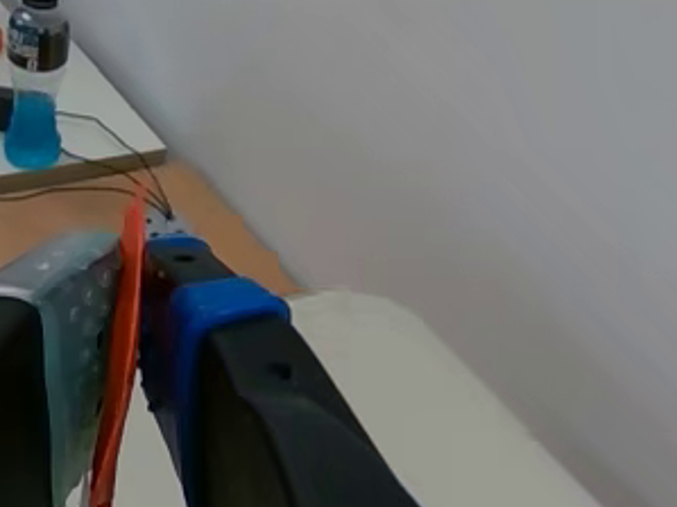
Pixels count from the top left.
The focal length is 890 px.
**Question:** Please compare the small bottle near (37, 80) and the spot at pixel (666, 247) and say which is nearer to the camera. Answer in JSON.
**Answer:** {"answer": "spot at pixel (666, 247)"}

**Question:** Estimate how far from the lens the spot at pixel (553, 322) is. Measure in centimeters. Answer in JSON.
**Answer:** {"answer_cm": 74.0}

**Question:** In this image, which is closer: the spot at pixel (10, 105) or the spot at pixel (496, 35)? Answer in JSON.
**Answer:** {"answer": "spot at pixel (496, 35)"}

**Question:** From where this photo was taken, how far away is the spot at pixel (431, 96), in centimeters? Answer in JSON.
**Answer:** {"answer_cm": 79.0}

